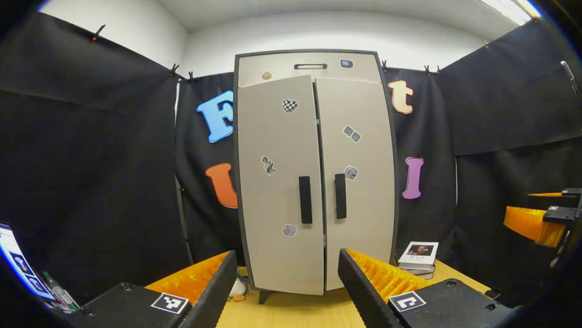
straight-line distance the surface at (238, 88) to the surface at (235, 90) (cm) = 1.3
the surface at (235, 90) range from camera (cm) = 61.4
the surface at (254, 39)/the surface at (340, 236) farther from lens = surface at (254, 39)
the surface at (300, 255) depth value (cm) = 51.4
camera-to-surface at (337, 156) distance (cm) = 50.2
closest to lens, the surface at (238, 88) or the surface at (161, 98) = surface at (238, 88)
